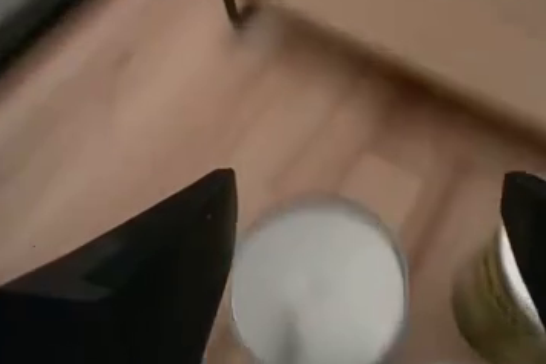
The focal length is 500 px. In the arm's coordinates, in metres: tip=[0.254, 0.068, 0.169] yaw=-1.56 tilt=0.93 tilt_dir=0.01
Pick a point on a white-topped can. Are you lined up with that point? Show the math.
White-topped can: pixel (310, 300)
Spot straight below the gripper: (363, 290)
Error right in the image ≈ -0.019 m
Error up in the image ≈ -0.004 m
Image right, in the arm's axes = (cos(yaw), sin(yaw)) = (cos(-1.56), sin(-1.56)) = (0.011, -1.000)
Image up, in the arm's axes = (-sin(yaw), cos(yaw)) = (1.000, 0.011)
Move = error right × image right + error up × image up = -0.019 × (0.011, -1.000) + (-0.004) × (1.000, 0.011) = (-0.004, 0.019) m
Target = tip + move = (0.254, 0.068) + (-0.004, 0.019) = (0.250, 0.087) m
Distance to move = √((-0.004)² + 0.019²) = 0.019 m
Lined up (within 0.02 m)? 0.019 < 0.02, so yes
